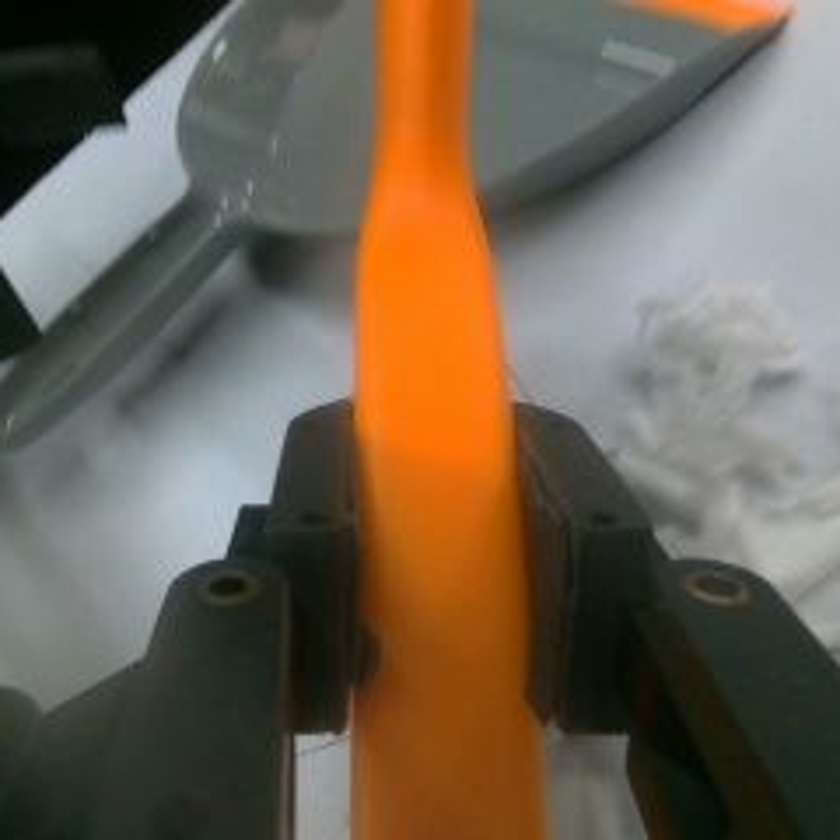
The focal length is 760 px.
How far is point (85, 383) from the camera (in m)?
0.231
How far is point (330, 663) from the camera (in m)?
0.076
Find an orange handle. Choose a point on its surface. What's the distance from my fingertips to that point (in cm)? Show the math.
Where the fingertips would meet: at (422, 463), depth ≈ 11.2 cm
Orange handle: at (449, 764), depth ≈ 7.6 cm
Forward = object depth - fingertip depth = 7.6 - 11.2 = -3.6 cm
Right of the fingertips ≈ 0.0 cm
Down from the fingertips ≈ 2.8 cm
Straight-line distance = √(forward² + right² + down²) = √((-3.6)² + 0.0² + 2.8²) = 4.6 cm
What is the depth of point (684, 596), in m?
0.068
